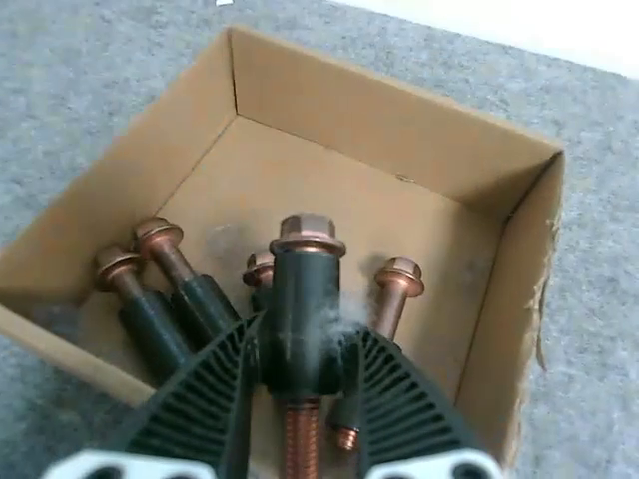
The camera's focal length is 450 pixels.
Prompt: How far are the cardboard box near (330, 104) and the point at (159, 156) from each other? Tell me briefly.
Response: Straight line: 78 mm.

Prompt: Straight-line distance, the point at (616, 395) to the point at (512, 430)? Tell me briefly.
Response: 90 mm or so.

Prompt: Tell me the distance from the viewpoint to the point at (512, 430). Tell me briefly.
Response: Looks like 121 mm.

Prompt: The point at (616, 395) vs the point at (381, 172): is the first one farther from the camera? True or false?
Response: false

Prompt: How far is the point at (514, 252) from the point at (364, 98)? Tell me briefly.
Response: Roughly 91 mm in a straight line.

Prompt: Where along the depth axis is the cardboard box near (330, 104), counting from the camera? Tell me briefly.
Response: Close to 205 mm.

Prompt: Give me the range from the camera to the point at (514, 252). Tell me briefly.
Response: Roughly 183 mm.

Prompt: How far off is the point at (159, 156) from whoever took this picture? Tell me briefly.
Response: Roughly 187 mm.

